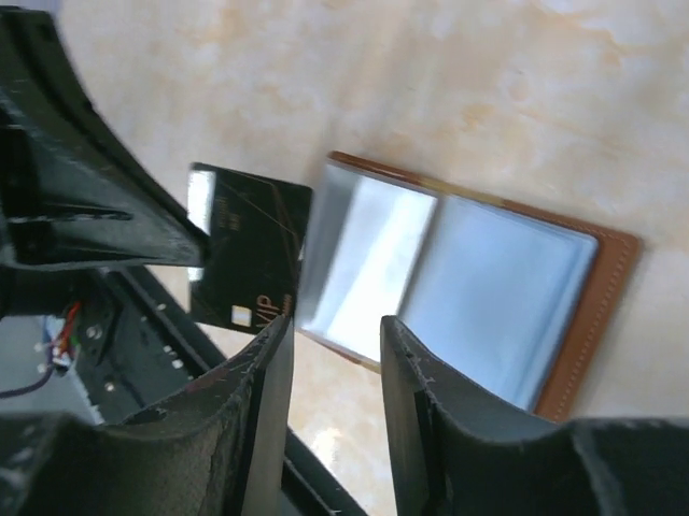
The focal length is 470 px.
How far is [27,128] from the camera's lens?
0.177 m

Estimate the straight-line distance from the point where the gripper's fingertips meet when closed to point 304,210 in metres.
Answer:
0.088

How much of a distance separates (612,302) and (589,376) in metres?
0.032

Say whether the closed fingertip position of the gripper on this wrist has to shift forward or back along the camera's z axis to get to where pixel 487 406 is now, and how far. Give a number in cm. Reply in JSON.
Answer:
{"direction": "back", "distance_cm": 7.0}

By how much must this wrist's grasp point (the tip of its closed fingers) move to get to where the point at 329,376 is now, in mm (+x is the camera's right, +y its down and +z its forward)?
(-6, 48, 122)

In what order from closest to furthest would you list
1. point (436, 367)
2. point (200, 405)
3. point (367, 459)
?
point (200, 405), point (436, 367), point (367, 459)

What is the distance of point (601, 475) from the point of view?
31mm

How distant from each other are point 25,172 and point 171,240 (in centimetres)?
6.5

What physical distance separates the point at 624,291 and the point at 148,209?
0.199 m

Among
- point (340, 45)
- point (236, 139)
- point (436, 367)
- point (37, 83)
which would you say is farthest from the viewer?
point (236, 139)

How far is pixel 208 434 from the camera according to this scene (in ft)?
0.199

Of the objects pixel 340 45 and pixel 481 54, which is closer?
pixel 481 54

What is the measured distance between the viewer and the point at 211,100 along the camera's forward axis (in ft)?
1.181

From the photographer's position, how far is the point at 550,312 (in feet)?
0.612

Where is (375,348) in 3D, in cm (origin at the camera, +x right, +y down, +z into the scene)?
(1.6, 4.7, 24.3)

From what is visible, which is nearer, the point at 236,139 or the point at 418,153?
the point at 418,153

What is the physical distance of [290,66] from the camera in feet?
1.010

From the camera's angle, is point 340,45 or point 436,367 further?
point 340,45

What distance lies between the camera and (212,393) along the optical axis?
0.278 feet

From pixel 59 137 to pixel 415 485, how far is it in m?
0.183

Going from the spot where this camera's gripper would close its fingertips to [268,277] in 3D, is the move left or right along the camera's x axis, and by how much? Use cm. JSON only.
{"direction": "left", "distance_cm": 3.4}

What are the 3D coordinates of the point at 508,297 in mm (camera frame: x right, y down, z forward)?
(70, 17, 198)

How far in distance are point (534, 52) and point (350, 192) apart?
0.365 ft

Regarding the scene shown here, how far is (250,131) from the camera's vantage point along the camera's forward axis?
329mm

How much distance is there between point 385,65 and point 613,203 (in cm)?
14.1

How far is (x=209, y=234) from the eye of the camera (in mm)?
219

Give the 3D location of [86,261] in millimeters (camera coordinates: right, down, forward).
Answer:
(-116, 2, 208)
